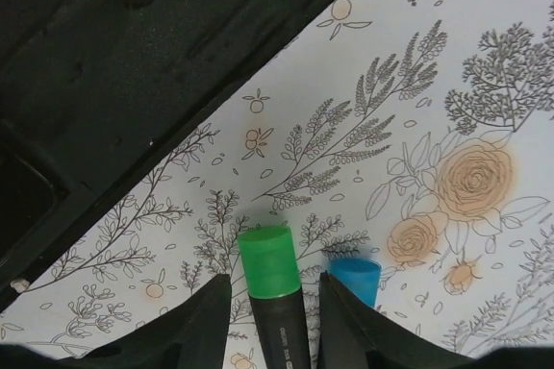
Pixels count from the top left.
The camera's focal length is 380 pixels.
Q: Along the approach direction, how far is the blue cap seen at x=359, y=274 past the fingertips? Use m. Number only.
A: 0.021
Q: Whether the blue cap seen at x=359, y=274 is to the gripper's right.
A: yes
